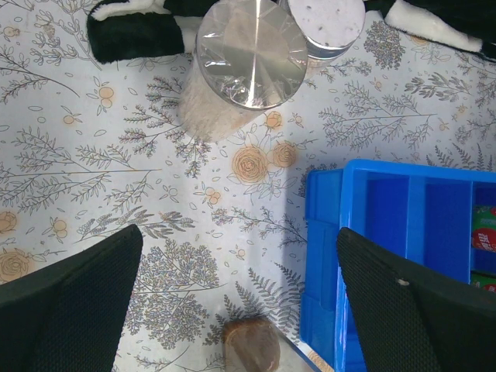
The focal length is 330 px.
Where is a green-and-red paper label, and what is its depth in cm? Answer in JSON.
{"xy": [490, 216], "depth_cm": 35.4}
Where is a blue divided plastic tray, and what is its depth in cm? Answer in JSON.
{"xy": [404, 203], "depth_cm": 33.8}
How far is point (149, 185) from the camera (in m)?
0.32
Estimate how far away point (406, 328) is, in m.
0.09
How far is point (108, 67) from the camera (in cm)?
31.5
